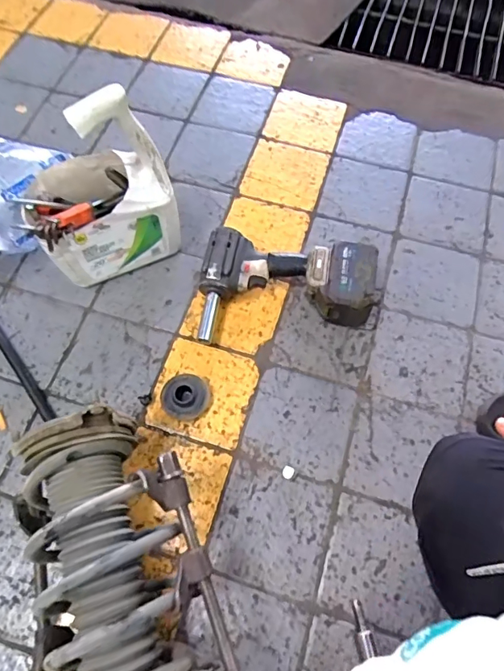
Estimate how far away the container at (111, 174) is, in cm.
73.5
